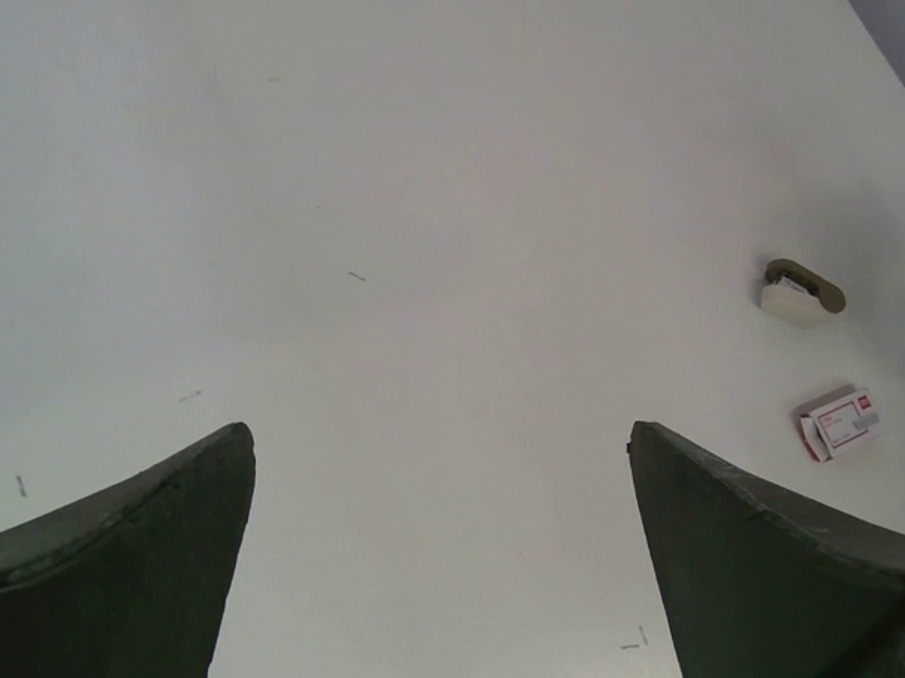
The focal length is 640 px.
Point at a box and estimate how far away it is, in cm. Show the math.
Location: (841, 427)
Opposite edges: (827, 396), (852, 449)
Size in pixels = sqrt((852 - 827)^2 + (449 - 396)^2) = 59 px
Real size ≈ 4.5 cm
Depth = focal length * real size / size in pixels = 640 * 4.5 / 59 = 48.8 cm
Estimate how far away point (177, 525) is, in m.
0.105
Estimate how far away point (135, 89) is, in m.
0.453
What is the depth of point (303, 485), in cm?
39.3
